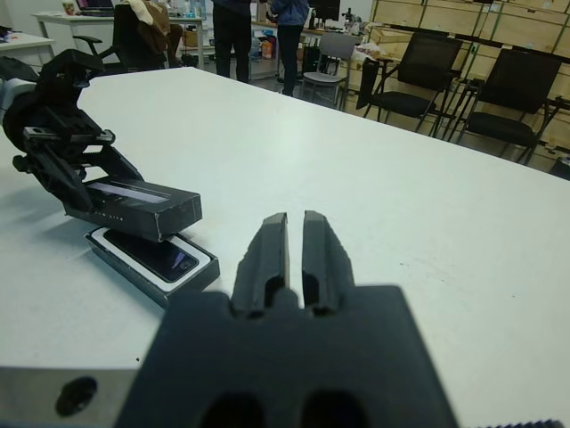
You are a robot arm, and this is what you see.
(1) What distance separates the spot at (118, 99) from the lid seen at (142, 203), in cm? No need to be exact. Digits only.
Solution: 51
(2) So how much further back is the spot at (35, 46) than the spot at (492, 169), then, in cm? No need to be exact. Digits only.
Solution: 57
(3) please estimate depth for the spot at (118, 99)
(Unit: cm) No need to be exact. Digits only.
Solution: 57
